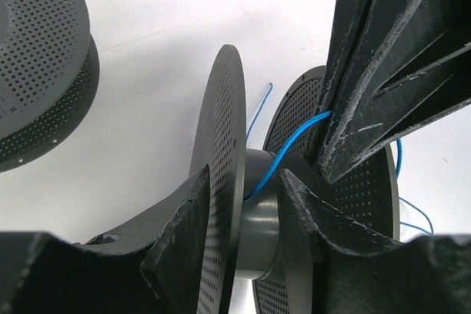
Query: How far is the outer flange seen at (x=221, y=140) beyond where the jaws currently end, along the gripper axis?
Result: 1.9 cm.
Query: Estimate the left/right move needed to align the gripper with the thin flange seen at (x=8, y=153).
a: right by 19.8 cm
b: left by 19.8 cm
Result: b
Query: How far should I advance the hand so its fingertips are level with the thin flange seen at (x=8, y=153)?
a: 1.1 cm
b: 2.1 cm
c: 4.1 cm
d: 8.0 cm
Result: d
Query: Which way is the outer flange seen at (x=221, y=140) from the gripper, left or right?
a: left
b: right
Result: a
